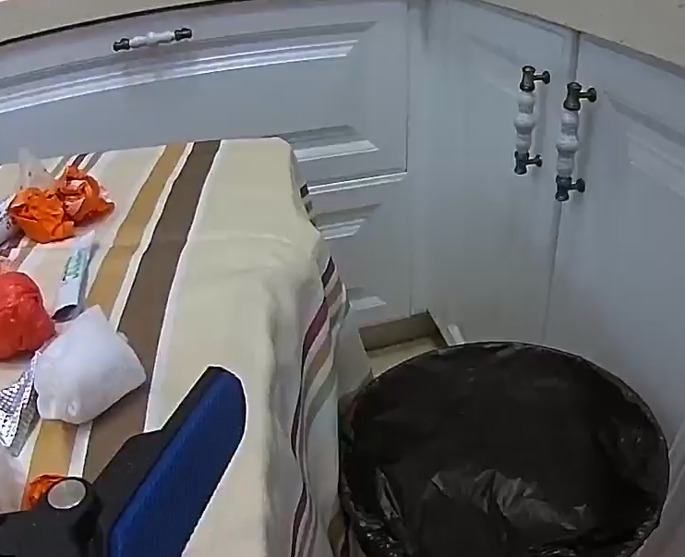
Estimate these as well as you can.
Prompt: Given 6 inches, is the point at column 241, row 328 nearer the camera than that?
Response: no

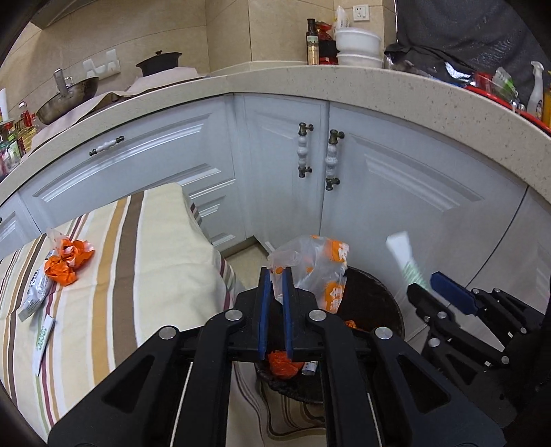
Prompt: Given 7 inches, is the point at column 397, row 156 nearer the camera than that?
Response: no

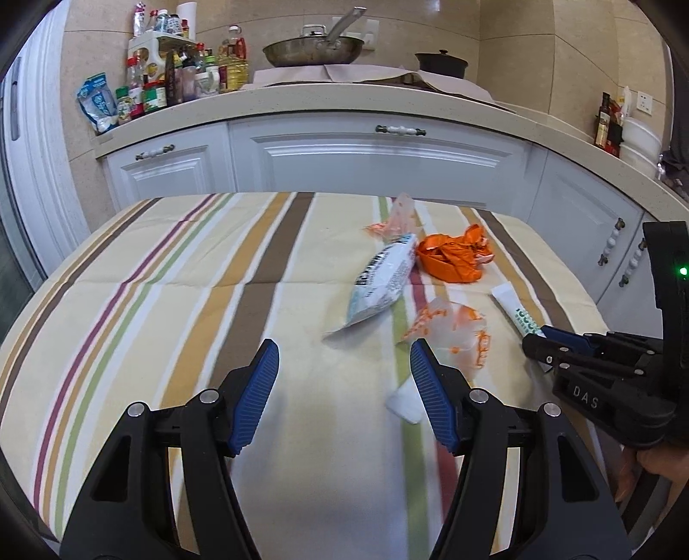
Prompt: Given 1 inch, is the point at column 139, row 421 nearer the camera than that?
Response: no

